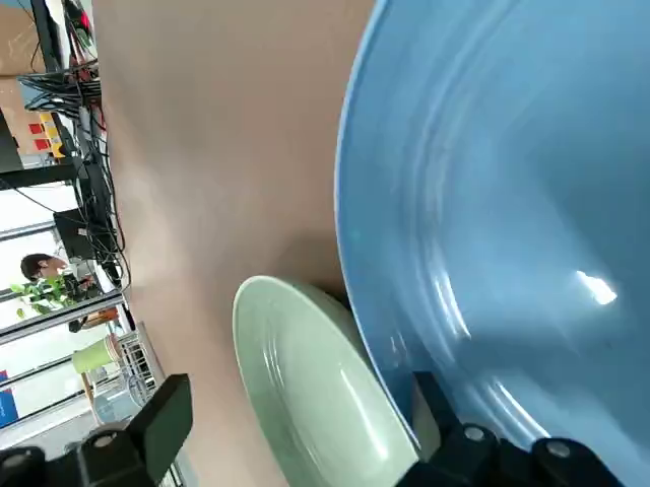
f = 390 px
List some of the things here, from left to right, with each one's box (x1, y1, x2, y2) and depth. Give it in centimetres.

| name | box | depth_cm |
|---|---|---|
| black computer monitor | [54, 208, 94, 260] | 102.0 |
| green bowl | [234, 276, 418, 487] | 26.8 |

